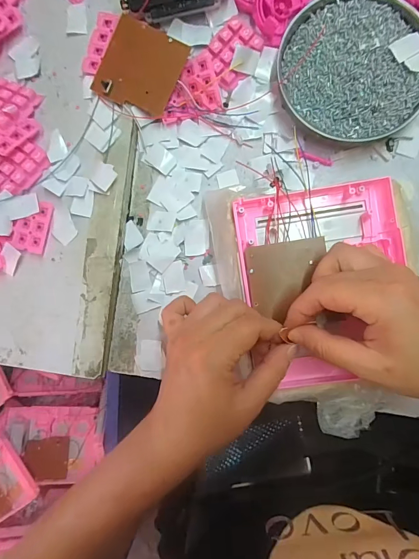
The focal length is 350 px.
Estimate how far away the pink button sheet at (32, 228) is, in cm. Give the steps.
Endpoints: (43, 201), (31, 254)
True span ≈ 5.2 cm
Span in the image = sqrt((43 - 31)^2 + (254 - 201)^2) = 54 px
Distance = focal length * true span / span in the image = 350 * 5.2 / 54 = 33.7 cm
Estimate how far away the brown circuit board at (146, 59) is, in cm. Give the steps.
Endpoints: (153, 27), (119, 104)
True span ≈ 7.9 cm
Span in the image = sqrt((153 - 119)^2 + (104 - 27)^2) = 84 px
Distance = focal length * true span / span in the image = 350 * 7.9 / 84 = 32.9 cm
